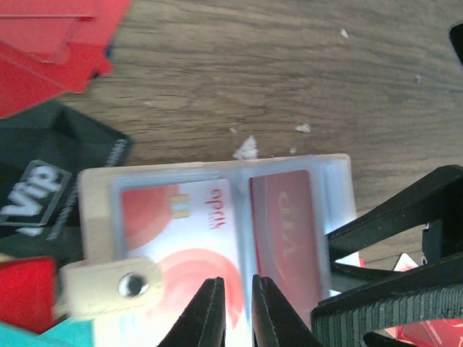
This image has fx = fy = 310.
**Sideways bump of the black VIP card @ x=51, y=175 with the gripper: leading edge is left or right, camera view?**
left

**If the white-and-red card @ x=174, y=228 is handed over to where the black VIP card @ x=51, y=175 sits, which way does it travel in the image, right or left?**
left

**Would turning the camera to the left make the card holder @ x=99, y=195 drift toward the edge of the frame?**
no

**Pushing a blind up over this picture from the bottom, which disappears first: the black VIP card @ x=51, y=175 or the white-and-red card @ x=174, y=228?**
the white-and-red card

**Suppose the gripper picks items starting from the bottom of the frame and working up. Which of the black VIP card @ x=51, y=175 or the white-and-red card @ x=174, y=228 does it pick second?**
the black VIP card

